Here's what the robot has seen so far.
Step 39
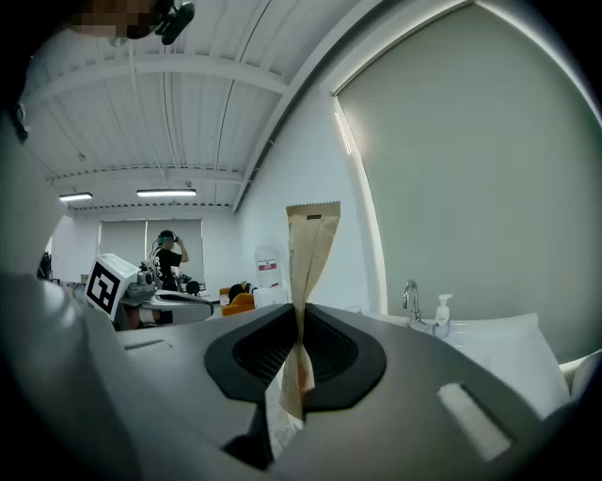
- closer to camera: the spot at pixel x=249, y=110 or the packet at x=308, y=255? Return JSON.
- {"result": "packet at x=308, y=255"}
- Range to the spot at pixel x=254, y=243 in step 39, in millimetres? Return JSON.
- {"result_mm": 2590}
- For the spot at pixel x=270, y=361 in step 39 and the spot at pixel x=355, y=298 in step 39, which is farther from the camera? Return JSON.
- {"result": "spot at pixel x=355, y=298 in step 39"}
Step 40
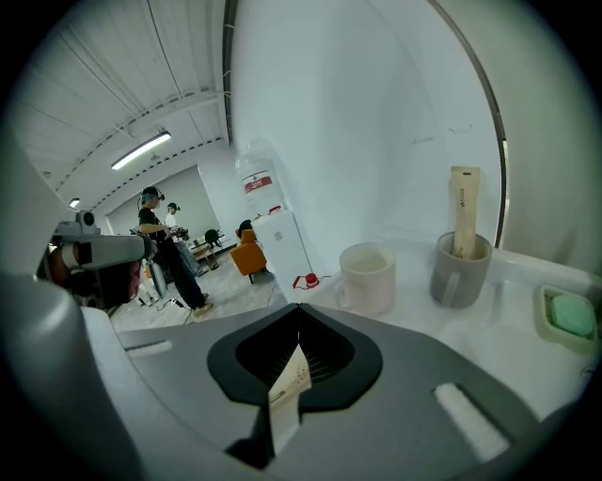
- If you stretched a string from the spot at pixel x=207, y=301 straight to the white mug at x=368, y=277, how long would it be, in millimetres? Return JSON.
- {"result_mm": 2315}
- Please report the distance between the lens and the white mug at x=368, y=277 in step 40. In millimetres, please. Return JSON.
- {"result_mm": 169}
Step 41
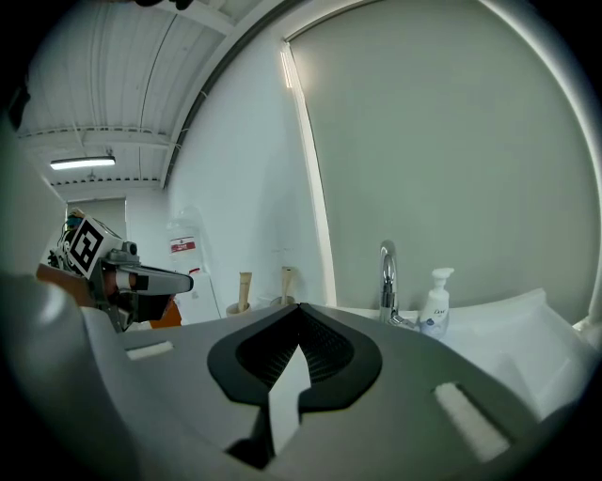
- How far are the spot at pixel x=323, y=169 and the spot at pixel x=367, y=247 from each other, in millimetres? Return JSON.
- {"result_mm": 358}
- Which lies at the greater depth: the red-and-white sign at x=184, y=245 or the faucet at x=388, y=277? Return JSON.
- {"result": "red-and-white sign"}
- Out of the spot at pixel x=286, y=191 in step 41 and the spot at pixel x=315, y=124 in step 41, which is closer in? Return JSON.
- {"result": "spot at pixel x=286, y=191 in step 41"}
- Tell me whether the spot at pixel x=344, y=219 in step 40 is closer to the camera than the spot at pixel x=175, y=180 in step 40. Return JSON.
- {"result": true}
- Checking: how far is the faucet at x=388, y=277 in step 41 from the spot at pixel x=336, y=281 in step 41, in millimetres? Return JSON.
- {"result_mm": 422}
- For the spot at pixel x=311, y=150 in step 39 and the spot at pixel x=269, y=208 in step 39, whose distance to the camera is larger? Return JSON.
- {"result": "spot at pixel x=269, y=208 in step 39"}
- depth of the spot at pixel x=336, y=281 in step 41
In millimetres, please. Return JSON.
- {"result_mm": 568}
